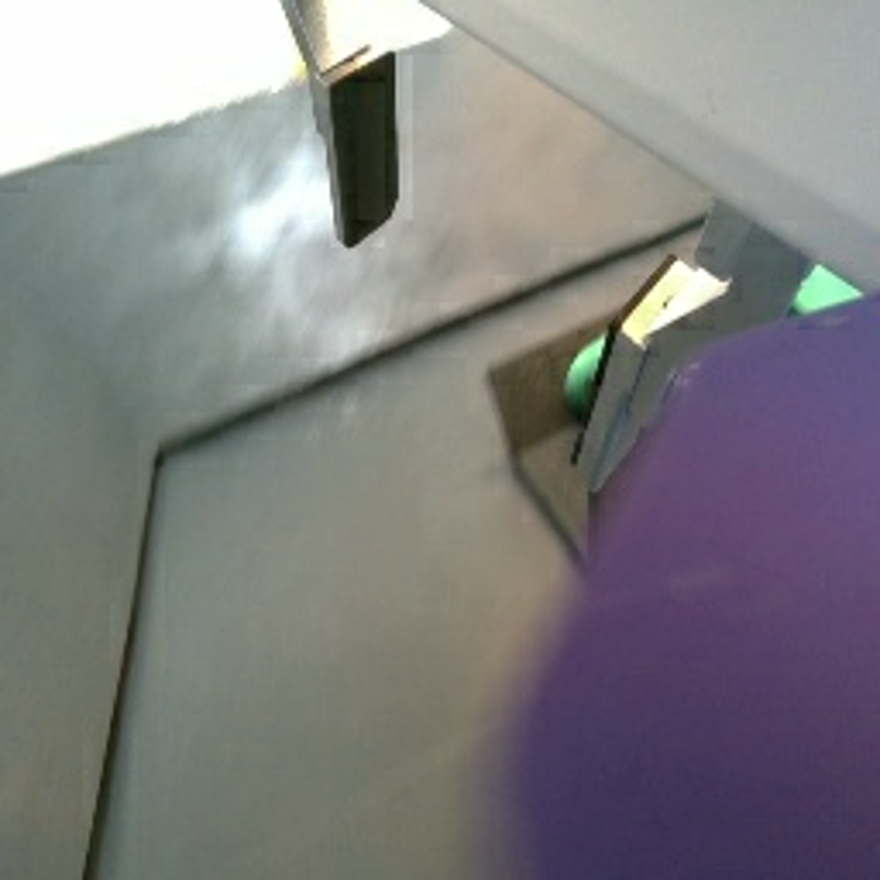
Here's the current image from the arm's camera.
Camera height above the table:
0.18 m
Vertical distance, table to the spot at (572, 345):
0.03 m
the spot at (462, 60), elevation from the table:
0.13 m
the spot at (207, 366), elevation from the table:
0.03 m
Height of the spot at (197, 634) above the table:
0.00 m
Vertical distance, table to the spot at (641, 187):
0.03 m
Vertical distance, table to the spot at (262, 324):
0.04 m
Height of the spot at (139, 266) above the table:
0.08 m
